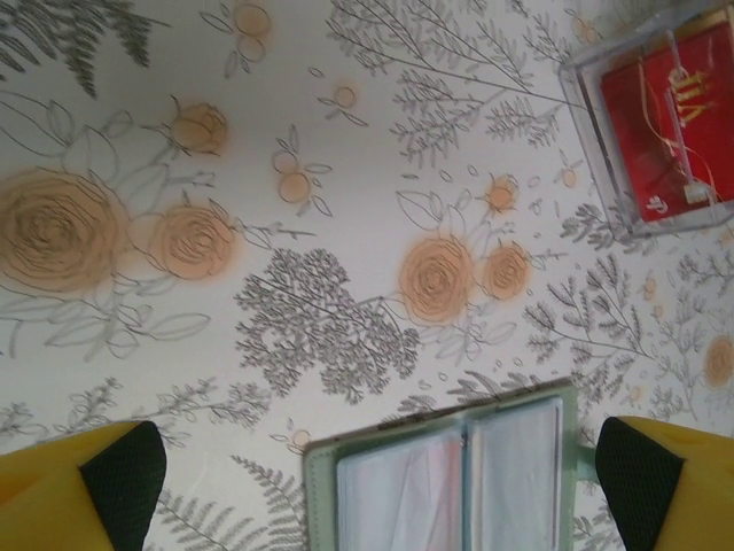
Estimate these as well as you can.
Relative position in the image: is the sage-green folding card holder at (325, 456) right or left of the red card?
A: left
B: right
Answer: A: left
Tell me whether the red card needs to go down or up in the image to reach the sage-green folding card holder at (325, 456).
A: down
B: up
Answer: A: down
